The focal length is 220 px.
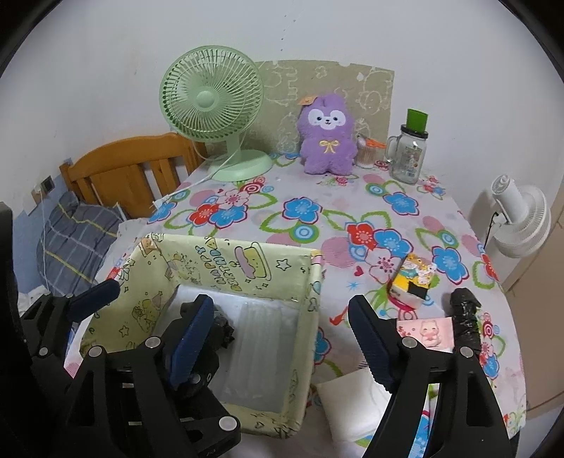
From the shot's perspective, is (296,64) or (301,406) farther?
(296,64)

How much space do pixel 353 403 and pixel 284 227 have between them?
28.5 cm

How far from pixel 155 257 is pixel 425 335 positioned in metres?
0.328

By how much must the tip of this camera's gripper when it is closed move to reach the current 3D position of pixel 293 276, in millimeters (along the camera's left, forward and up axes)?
(-12, 84, 2)

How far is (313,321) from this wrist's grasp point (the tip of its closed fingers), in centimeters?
3.3

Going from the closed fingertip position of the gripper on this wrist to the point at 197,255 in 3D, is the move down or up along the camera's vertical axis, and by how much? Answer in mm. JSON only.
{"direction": "up", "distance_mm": 21}

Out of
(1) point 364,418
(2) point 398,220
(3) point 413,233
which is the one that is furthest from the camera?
(2) point 398,220

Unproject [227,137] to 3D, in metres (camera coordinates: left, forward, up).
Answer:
(0.115, 0.425, 0.227)

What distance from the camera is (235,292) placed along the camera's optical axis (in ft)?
0.823

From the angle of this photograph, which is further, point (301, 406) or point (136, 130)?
point (136, 130)

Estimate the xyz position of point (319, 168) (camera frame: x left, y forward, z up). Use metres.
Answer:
(-0.094, 0.487, 0.173)

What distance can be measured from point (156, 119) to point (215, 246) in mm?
646

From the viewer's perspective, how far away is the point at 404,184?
468 millimetres

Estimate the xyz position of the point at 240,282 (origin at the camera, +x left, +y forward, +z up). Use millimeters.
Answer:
(44, 237, -46)

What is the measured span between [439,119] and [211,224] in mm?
689

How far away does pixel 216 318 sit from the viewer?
20.8cm

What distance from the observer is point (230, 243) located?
0.206 meters

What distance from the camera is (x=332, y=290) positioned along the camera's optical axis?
273 millimetres

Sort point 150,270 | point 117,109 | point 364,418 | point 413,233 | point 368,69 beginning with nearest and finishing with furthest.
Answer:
point 364,418 < point 150,270 < point 413,233 < point 368,69 < point 117,109

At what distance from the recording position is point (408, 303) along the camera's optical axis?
239 mm

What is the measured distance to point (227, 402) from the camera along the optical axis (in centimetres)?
16.9

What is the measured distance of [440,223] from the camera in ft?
1.168

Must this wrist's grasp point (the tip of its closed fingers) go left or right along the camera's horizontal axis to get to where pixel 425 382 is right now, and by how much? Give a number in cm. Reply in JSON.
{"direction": "right", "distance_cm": 4.6}

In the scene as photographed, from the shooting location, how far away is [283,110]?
1.744 feet

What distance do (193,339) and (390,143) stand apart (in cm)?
59.1

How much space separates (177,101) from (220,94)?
98mm

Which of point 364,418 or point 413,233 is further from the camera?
point 413,233
